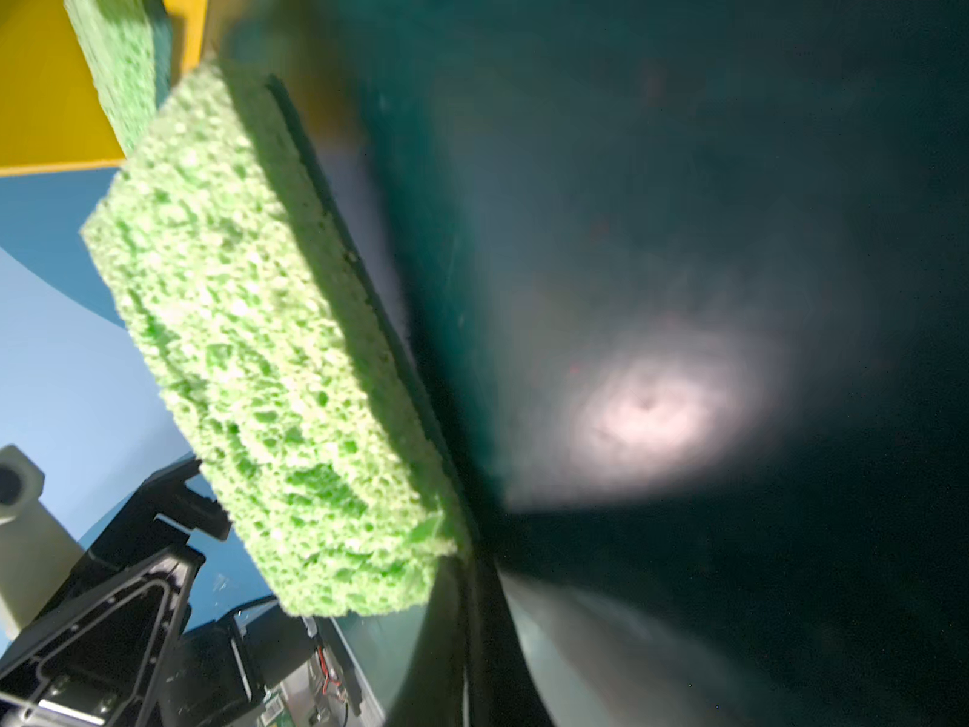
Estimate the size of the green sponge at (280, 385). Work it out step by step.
Actual size ≈ 11.2 cm
Opposite edges: (160, 111), (380, 612)
Apparent size = √((380 - 160)² + (612 - 111)²) = 547 px
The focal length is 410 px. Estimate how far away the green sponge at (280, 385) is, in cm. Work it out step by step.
Distance from the camera = focal length · actual size / apparent size = 410 · 11.2 / 547 = 8.4 cm
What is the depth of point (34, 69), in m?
0.220
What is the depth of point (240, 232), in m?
0.081
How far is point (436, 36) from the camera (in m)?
0.063
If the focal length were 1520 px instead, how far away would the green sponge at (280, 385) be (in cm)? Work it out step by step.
Distance from the camera = focal length · actual size / apparent size = 1520 · 11.2 / 547 = 31.1 cm
